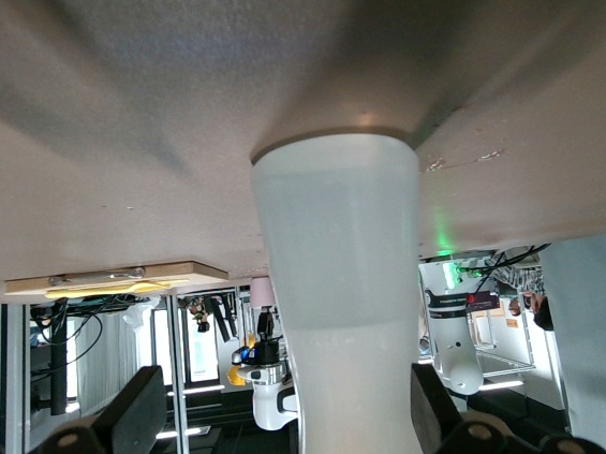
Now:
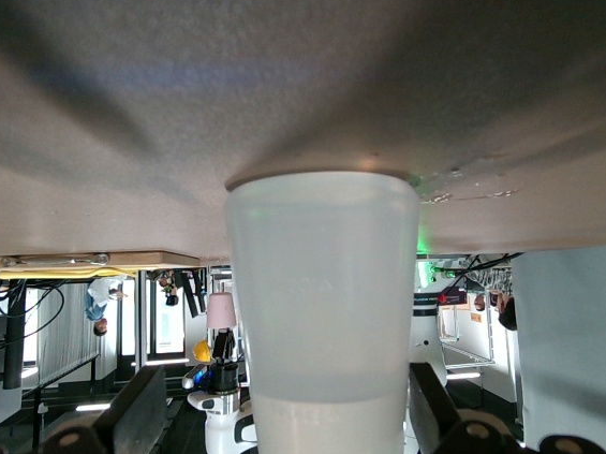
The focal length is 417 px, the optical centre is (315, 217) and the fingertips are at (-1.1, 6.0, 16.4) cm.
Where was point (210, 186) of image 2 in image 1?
[235, 161]
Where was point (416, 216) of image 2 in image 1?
[415, 179]
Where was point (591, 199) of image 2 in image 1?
[581, 157]
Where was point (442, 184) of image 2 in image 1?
[433, 147]
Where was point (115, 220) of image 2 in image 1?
[146, 224]
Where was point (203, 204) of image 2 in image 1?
[228, 189]
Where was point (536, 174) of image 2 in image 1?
[512, 125]
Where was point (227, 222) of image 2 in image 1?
[254, 197]
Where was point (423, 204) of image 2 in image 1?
[423, 176]
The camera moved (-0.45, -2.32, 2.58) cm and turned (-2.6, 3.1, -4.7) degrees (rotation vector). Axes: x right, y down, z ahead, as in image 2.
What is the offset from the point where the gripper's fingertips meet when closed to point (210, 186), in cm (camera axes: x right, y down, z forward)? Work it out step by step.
In image 1: (235, 161)
Lens distortion: small
With the camera's turn undone = (235, 161) rotated by (2.6, -3.1, 4.7) degrees = (216, 133)
Shift in y = 133 - 186 = -53 px
Pixels from centre = 133 - 217 = -84 px
Depth = (focal length × move down - pixels from centre × move ahead) / shift = (417 × (-2.32) - (-84) × 2.58) / (-53) = (-967.44 - (-216.72)) / (-53) = -750.72 / (-53) = 14.2 cm
Right of the camera = (x - centre x) × depth / focal length = (210 - 315) × 14.2 / 417 = -3.6 cm
Down from the camera = (y - centre y) × depth / focal length = (186 - 217) × 14.2 / 417 = -1.1 cm
From the fingertips = (right, down, depth) - fingertips = (-3.6, -1.1, 14.2) - (-1.1, 6.0, 16.4) = (-2.5, -7.1, -2.2) cm
Between the fingers? no
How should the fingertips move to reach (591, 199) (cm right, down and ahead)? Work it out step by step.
In image 1: (581, 157)
Lens distortion: small
With the camera's turn undone = (581, 157) rotated by (2.6, -3.1, 4.7) degrees = (556, 160)
Shift in y = 160 - 199 = -39 px
Pixels from centre = 160 - 217 = -57 px
Depth = (focal length × move down - pixels from centre × move ahead) / shift = (417 × (-2.32) - (-57) × 2.58) / (-39) = (-967.44 - (-147.06)) / (-39) = -820.38 / (-39) = 21.0 cm
Right of the camera ≈ 14.1 cm
Down from the camera ≈ -0.9 cm
From the fingertips = (right, down, depth) - fingertips = (14.1, -0.9, 21.0) - (-1.1, 6.0, 16.4) = (15.2, -6.9, 4.6) cm
Between the fingers? no
